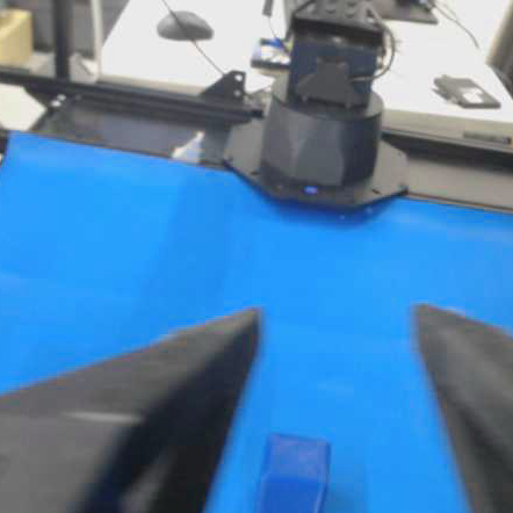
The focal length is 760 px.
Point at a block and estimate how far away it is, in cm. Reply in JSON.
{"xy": [293, 478], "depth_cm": 42.5}
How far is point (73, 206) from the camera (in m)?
0.692
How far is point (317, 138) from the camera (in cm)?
75.4
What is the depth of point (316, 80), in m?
0.755
